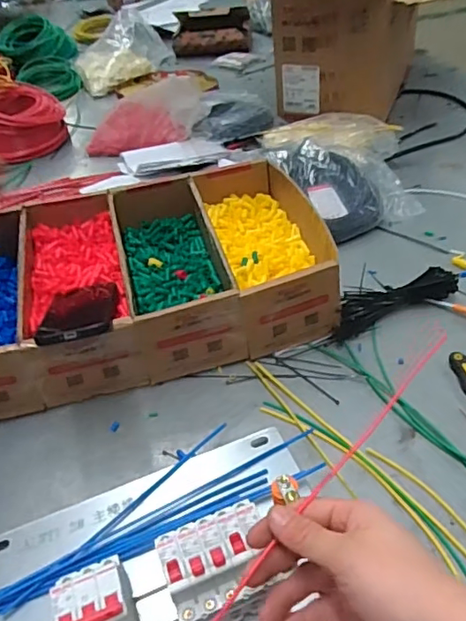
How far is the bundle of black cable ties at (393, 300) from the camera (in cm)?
74.0
